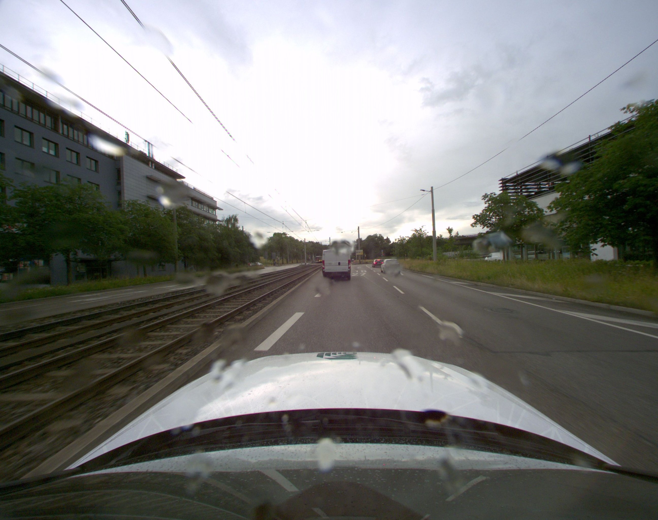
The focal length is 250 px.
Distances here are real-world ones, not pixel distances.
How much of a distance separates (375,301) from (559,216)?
1040cm

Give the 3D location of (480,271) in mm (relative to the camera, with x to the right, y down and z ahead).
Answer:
(8957, 799, 15049)

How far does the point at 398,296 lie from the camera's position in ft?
30.1

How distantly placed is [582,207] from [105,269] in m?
52.4

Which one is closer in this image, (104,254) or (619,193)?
(619,193)

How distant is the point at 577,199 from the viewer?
10.9m

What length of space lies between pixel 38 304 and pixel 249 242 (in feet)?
172

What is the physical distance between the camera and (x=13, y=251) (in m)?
20.1

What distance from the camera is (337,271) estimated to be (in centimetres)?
1677

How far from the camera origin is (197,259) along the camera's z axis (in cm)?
3737

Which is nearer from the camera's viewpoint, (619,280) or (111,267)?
(619,280)

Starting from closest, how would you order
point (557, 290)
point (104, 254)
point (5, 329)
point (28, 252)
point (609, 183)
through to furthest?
point (5, 329) → point (557, 290) → point (609, 183) → point (28, 252) → point (104, 254)

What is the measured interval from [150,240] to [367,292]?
2816 cm

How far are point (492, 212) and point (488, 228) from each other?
4.85ft

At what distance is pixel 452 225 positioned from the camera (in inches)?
1177

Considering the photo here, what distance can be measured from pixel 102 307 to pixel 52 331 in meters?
3.14

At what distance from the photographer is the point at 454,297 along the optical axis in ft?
28.8

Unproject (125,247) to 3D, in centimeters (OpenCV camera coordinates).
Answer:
(-2217, -119, 2615)

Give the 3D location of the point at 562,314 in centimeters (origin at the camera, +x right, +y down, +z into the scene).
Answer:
(564, 135, 607)

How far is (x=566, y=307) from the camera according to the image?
271 inches

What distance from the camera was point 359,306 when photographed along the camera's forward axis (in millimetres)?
7388

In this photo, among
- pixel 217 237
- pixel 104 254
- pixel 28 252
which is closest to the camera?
pixel 28 252

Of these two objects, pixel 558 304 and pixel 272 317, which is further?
pixel 558 304
